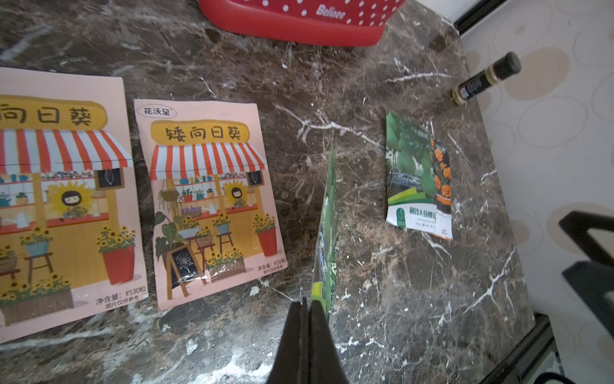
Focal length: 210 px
the spot at (336, 138) distance from viewpoint: 0.295 metres
the spot at (111, 270) distance from viewpoint: 0.162 metres
the spot at (143, 67) distance from viewpoint: 0.201 metres
the spot at (81, 48) distance from viewpoint: 0.181 metres
the spot at (246, 303) distance from viewpoint: 0.204 metres
the spot at (140, 48) distance from viewpoint: 0.202 metres
true distance the spot at (143, 67) to the spot at (246, 303): 0.229 metres
the spot at (230, 310) camera depth: 0.197 metres
